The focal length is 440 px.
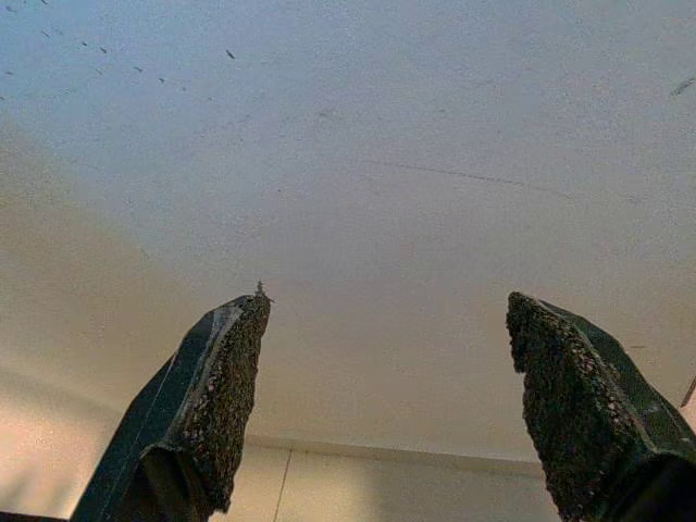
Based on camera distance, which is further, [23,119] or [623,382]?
[23,119]

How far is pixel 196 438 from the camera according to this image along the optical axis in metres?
0.070

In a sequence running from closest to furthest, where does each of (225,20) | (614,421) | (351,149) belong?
(614,421) < (225,20) < (351,149)

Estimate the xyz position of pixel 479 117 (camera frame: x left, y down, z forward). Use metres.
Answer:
(-0.052, -0.055, 0.175)

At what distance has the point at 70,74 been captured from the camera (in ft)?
0.618

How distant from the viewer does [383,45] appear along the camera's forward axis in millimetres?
159

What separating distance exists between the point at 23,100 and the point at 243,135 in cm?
10.5

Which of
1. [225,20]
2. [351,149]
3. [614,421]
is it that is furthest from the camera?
[351,149]

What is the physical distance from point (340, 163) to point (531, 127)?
82 mm

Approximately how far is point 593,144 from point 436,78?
0.069m

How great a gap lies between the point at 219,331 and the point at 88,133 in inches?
6.85

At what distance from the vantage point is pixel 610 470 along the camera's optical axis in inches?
2.79

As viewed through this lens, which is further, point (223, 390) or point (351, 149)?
point (351, 149)

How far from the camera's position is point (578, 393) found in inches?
3.13

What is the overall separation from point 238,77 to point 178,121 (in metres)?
0.040

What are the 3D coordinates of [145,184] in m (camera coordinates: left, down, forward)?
(0.107, -0.038, 0.232)

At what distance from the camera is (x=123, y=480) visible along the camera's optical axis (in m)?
0.063

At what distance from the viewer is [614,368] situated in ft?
0.256

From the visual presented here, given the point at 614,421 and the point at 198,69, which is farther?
the point at 198,69

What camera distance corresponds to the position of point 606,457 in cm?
7.2

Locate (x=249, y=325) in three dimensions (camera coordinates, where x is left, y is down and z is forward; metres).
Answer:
(0.023, 0.016, 0.101)

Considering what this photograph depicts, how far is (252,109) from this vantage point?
187mm

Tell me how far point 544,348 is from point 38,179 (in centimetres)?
26.7
